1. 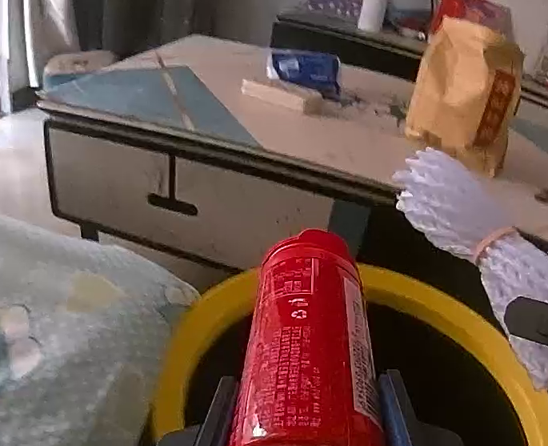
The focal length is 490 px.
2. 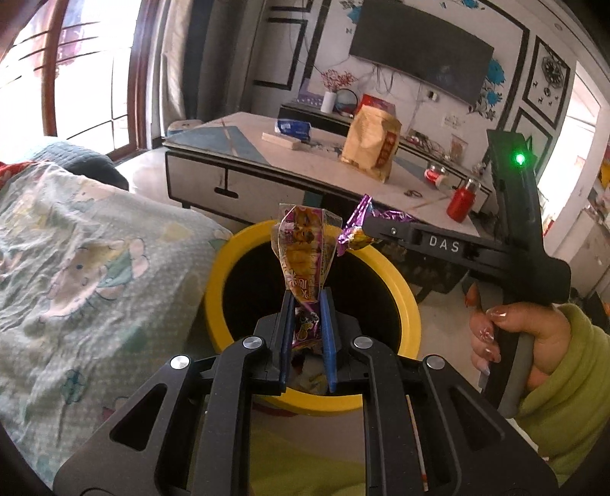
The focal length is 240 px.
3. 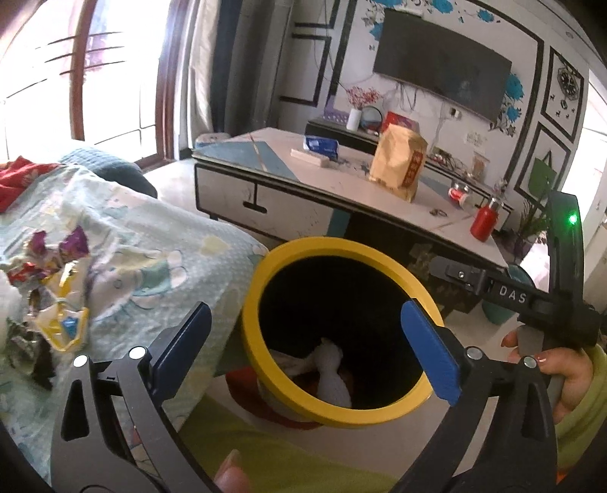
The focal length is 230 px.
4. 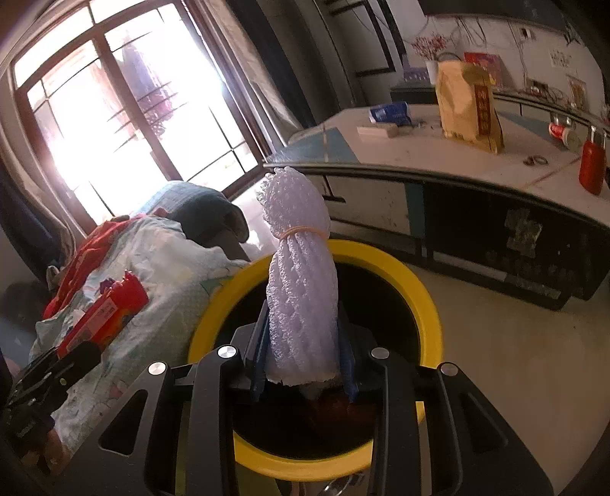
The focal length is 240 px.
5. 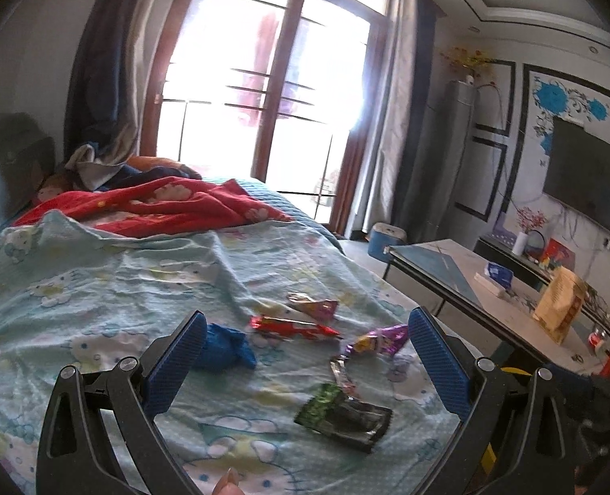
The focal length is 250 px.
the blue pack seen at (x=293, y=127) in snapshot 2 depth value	952 millimetres
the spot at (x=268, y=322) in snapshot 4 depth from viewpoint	101 millimetres
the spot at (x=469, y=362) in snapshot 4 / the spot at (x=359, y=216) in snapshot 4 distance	621 millimetres
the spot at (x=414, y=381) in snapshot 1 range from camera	382 millimetres
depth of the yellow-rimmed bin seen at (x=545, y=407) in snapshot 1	293 millimetres
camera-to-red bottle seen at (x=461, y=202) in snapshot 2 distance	725 millimetres
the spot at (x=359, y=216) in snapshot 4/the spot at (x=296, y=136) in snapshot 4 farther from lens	the spot at (x=296, y=136) in snapshot 4
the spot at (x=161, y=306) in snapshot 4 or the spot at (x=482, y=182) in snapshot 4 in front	the spot at (x=161, y=306) in snapshot 4
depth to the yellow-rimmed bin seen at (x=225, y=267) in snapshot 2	258 millimetres
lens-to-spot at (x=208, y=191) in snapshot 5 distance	563 millimetres
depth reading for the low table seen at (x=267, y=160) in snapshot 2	742 millimetres
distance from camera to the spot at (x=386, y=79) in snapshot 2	1663 millimetres
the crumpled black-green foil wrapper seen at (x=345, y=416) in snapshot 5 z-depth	172 millimetres
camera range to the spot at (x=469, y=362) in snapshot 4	504 millimetres
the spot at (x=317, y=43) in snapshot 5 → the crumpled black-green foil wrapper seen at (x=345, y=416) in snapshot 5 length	2157 millimetres
